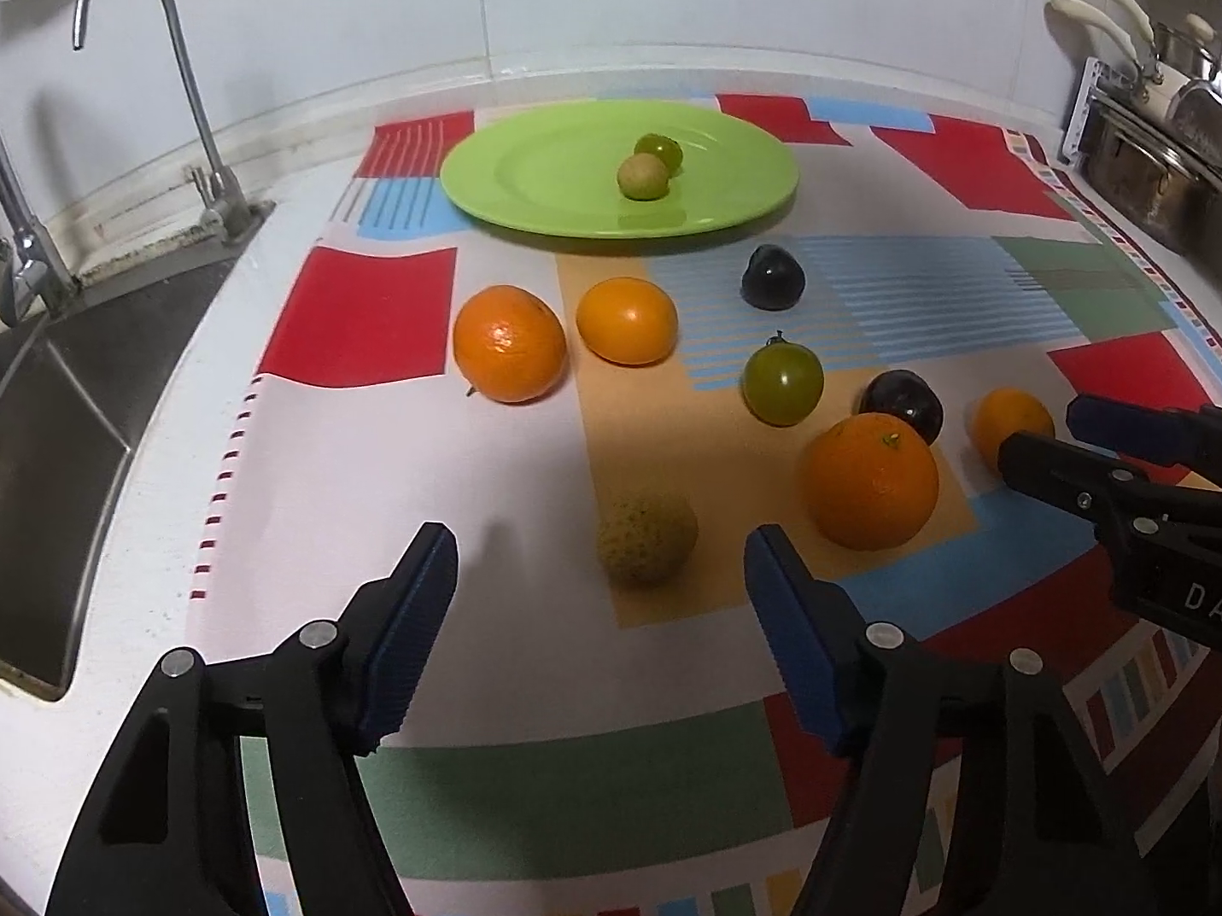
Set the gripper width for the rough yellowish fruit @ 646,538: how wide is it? Probably around 2.7 cm.
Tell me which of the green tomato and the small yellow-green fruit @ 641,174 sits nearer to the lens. The nearer one is the green tomato.
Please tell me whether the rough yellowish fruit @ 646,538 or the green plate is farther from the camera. Probably the green plate.
